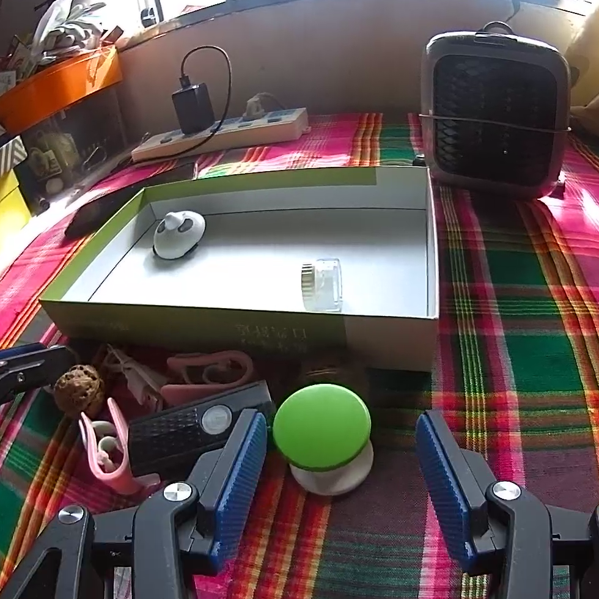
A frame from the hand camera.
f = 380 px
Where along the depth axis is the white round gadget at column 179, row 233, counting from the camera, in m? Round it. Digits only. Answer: 0.25
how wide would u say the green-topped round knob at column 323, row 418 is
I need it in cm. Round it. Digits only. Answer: 3
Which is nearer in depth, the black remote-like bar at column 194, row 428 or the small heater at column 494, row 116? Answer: black remote-like bar
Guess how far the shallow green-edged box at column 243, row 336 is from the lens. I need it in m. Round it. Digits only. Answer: 0.17
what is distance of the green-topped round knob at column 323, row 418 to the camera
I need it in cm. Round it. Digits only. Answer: 12
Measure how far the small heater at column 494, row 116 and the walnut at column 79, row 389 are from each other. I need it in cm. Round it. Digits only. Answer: 31
